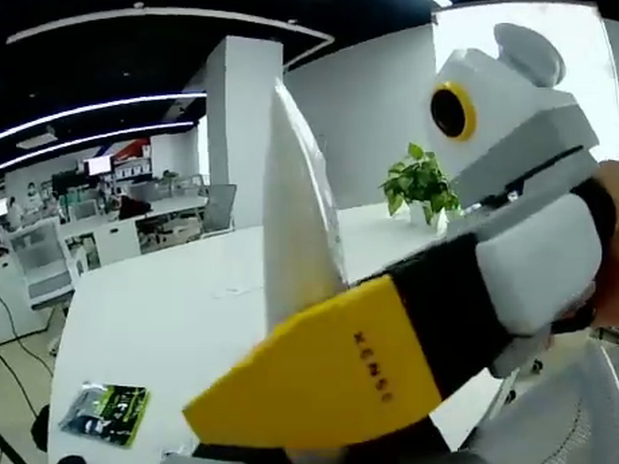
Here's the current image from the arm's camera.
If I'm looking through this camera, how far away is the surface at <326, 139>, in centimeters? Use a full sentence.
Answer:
Along the camera's viewing axis, the surface at <326, 139> is 360.7 cm out.
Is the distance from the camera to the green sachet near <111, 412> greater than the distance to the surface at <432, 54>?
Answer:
Nope.
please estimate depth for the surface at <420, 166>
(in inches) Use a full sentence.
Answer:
The range from the camera to the surface at <420, 166> is 45.2 in.
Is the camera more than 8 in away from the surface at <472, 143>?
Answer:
Nope.
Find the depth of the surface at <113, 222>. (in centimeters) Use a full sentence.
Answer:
The range from the camera to the surface at <113, 222> is 196.9 cm.
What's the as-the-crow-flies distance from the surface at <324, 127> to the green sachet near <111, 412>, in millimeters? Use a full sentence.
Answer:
Measured point to point, the surface at <324, 127> and the green sachet near <111, 412> are 3728 mm apart.
